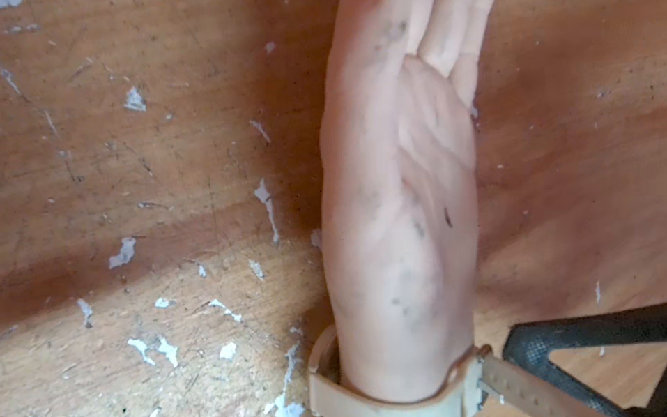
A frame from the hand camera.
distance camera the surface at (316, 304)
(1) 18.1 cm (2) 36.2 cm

(1) 18.1 cm

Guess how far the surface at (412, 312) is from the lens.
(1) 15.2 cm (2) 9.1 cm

(1) 15.2 cm

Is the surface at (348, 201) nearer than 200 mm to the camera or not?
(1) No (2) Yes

(2) Yes

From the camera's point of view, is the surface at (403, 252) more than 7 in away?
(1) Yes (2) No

(2) No

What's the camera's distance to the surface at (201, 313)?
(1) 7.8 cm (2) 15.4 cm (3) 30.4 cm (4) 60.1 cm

(2) 15.4 cm

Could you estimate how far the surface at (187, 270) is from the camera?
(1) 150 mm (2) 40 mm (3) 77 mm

(1) 150 mm

